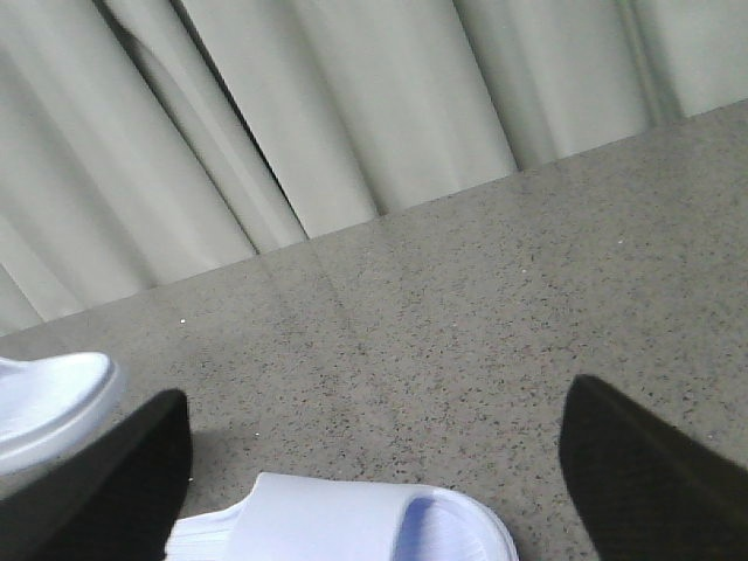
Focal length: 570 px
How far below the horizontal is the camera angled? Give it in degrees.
About 26 deg
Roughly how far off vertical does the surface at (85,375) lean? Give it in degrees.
About 87 deg
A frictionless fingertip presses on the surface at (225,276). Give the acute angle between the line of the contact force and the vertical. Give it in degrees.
About 0 deg
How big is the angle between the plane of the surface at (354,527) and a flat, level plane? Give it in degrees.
About 15 deg
